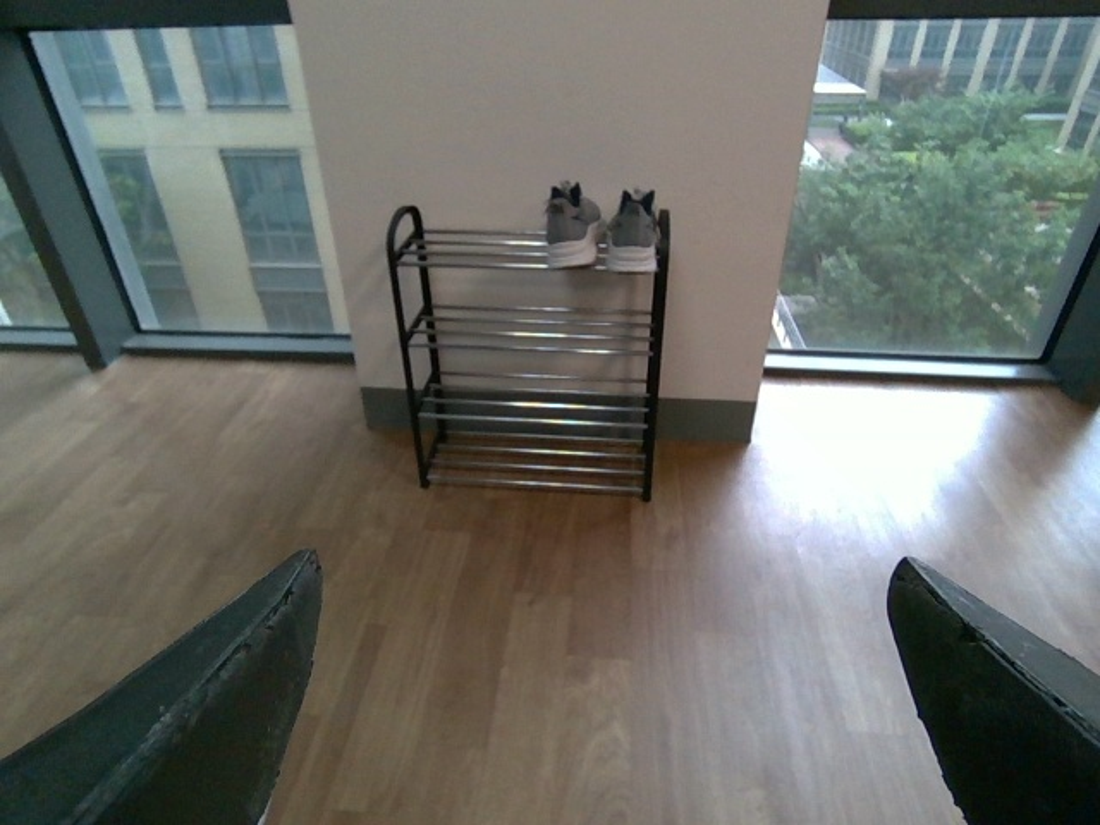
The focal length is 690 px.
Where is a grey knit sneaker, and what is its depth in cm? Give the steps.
Position in the image: (574, 227)
Edge pixels: (574, 184), (574, 265)
Size in the image = 265 - 184 = 81 px
Actual size ≈ 14.0 cm
Distance = focal length * actual size / size in the image = 690 * 14.0 / 81 = 119.3 cm
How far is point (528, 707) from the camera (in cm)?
95.1
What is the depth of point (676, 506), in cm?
130.3
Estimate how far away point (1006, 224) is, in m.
1.640
